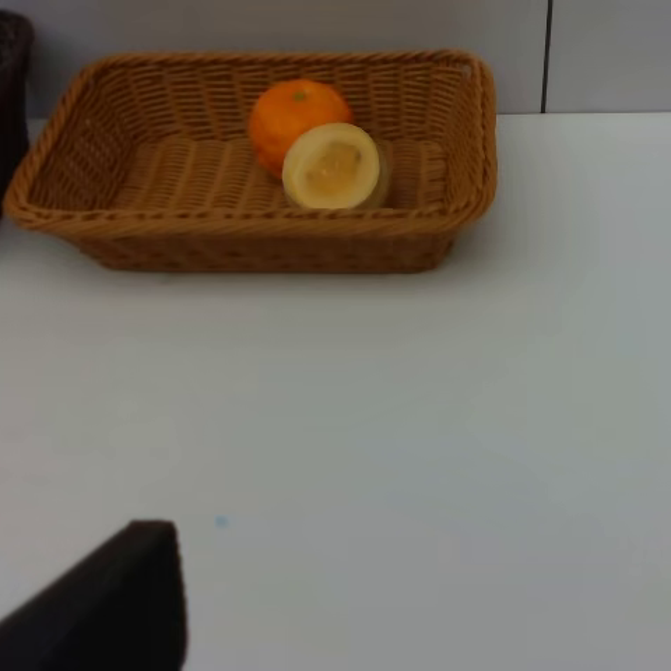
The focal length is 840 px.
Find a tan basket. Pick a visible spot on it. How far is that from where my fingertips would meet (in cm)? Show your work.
Where the fingertips would meet: at (469, 557), depth ≈ 12.0 cm
Tan basket: at (256, 231), depth ≈ 47.2 cm
Ahead = object depth - fingertip depth = 47.2 - 12.0 = 35.2 cm
Right of the fingertips ≈ -10.5 cm
Down from the fingertips ≈ -9.2 cm
Distance = sqrt(ahead^2 + right^2 + down^2) = sqrt(35.2^2 + (-10.5)^2 + (-9.2)^2) = 37.9 cm
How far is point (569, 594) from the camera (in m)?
0.38
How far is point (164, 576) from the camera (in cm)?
12.2
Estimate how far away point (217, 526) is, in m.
0.41
